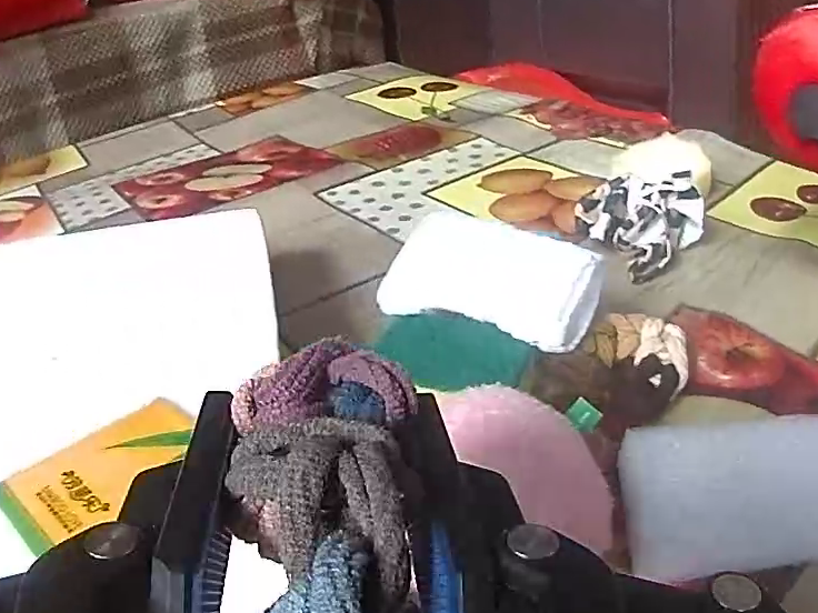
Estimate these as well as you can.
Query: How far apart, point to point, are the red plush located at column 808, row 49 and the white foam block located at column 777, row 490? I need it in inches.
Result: 5.4 inches
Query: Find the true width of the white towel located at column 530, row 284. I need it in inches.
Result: 1.4 inches
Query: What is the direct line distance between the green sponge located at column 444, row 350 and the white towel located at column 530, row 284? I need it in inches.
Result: 1.6 inches
